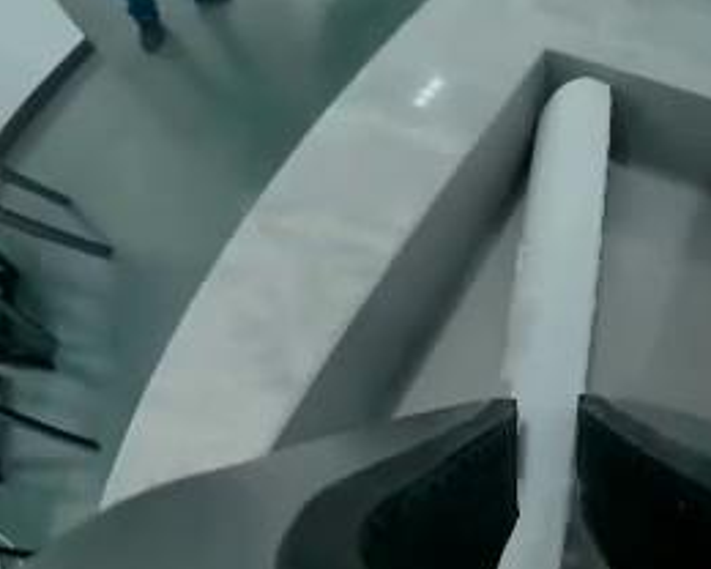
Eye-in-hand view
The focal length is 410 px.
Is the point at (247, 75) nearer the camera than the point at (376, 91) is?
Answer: No.
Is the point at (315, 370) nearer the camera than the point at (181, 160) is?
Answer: Yes.
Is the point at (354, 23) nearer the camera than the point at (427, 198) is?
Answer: No.
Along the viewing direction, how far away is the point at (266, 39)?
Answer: Relative to the camera, the point at (266, 39) sits at a depth of 1.61 m.
